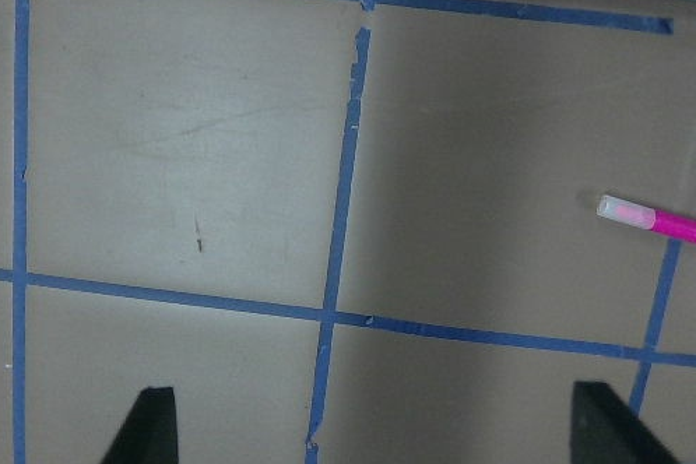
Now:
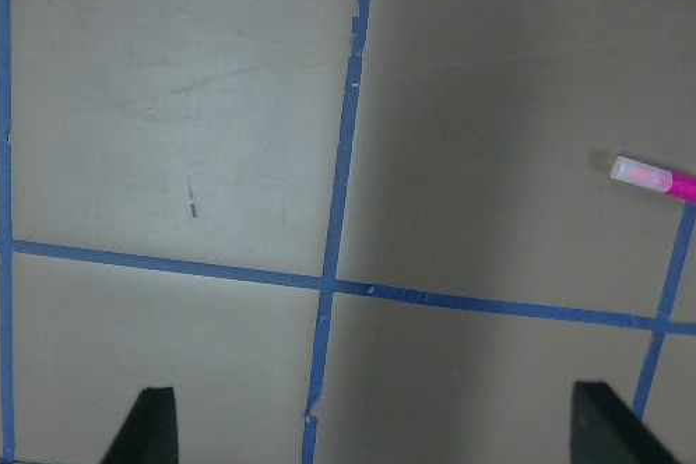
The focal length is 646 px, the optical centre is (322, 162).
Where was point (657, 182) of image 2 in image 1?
[641, 219]
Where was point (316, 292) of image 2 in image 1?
[317, 324]
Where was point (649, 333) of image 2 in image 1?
[636, 363]
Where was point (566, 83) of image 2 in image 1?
[554, 126]
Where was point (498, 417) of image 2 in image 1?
[492, 444]
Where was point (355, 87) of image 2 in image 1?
[354, 129]
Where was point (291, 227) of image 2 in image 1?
[293, 261]
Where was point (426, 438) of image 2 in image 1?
out of view
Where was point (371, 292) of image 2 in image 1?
[369, 324]
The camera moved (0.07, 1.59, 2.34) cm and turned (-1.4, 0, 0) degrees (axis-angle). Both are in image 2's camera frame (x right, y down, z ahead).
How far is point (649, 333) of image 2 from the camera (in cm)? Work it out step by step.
Same point in image 1: (636, 363)
Lens distortion: small
Without the rotation = (636, 363) rotated by (1.4, 0, 0) degrees = (634, 346)
Shift in x = 634 - 649 = -15 px
Pixels from centre = 634 - 322 = 312 px
Depth = (focal length * move right - pixels from centre * move ahead) / shift = (646 * 0.07 - 312 * 2.34) / (-15) = (45.22 - 730.08) / (-15) = -684.86 / (-15) = 45.7 cm
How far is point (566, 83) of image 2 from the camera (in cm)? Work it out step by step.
Same point in image 1: (554, 126)
Lens distortion: small
Without the rotation = (554, 126) rotated by (1.4, 0, 0) degrees = (554, 110)
Shift in y = 110 - 83 = 27 px
Pixels from centre = 110 - 162 = -52 px
Depth = (focal length * move down - pixels from centre * move ahead) / shift = (646 * 1.59 - (-52) * 2.34) / 27 = (1027.14 - (-121.68)) / 27 = 1148.82 / 27 = 42.5 cm
